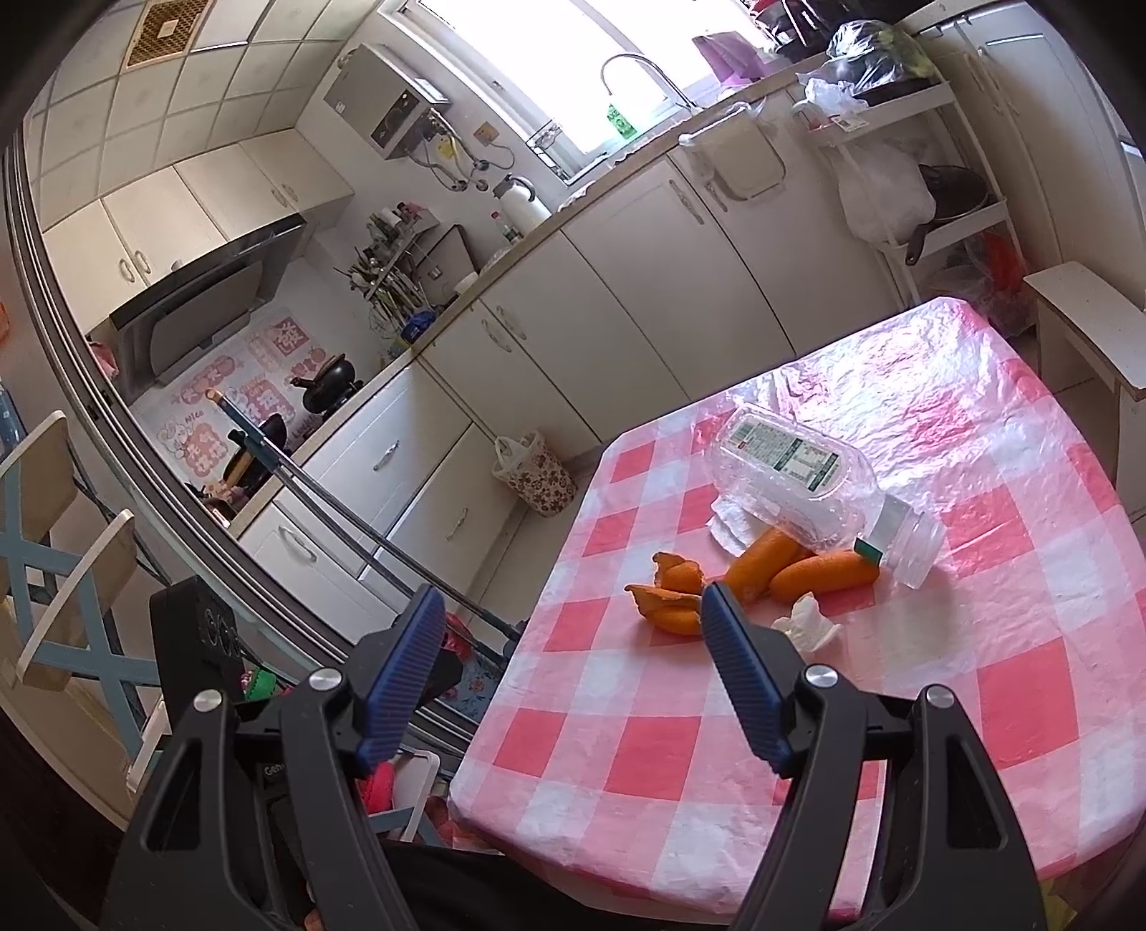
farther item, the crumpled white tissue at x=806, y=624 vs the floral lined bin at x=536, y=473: floral lined bin
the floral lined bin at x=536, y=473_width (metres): 0.20
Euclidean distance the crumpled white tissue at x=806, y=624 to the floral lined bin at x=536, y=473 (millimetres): 1322
